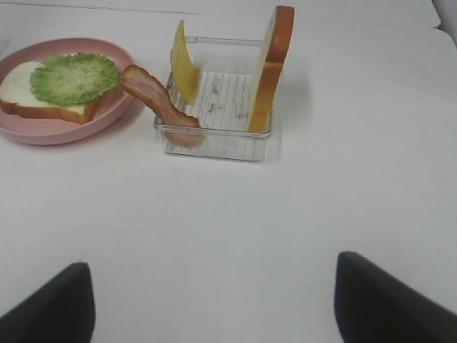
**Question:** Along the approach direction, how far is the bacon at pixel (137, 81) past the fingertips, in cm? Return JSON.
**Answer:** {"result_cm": 36}

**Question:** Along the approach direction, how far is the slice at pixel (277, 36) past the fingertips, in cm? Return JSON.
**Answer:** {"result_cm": 35}

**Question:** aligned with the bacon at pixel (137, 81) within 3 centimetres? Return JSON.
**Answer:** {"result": false}

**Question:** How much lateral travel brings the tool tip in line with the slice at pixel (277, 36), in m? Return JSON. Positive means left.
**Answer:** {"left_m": -0.08}

